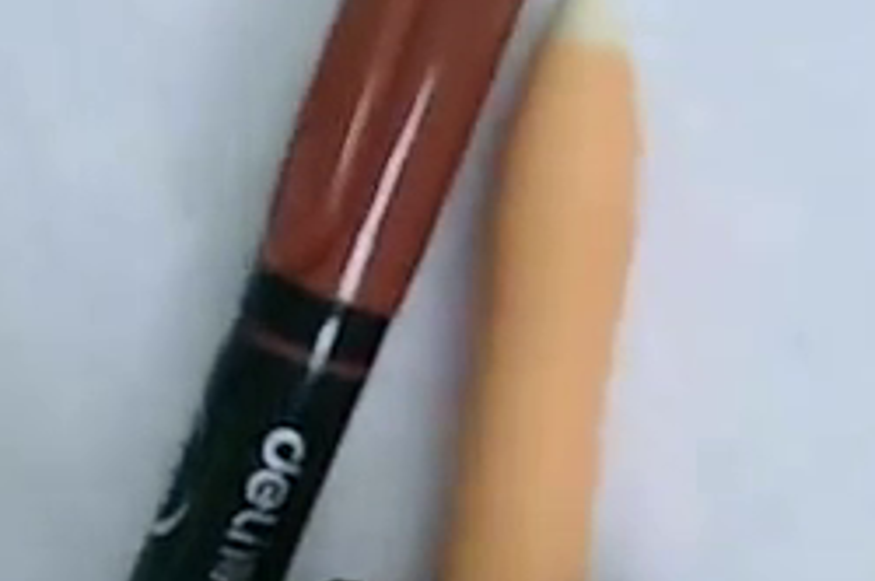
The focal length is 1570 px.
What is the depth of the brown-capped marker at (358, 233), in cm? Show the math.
True span ≈ 1.4 cm
Endpoints: (274, 201), (421, 258)
Apparent span = √((421 - 274)² + (258 - 201)²) = 158 px
Depth = focal length · true span / apparent span = 1570 · 1.4 / 158 = 13.9 cm
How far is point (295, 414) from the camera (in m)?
0.138
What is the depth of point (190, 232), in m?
0.144
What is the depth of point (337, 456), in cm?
15.0
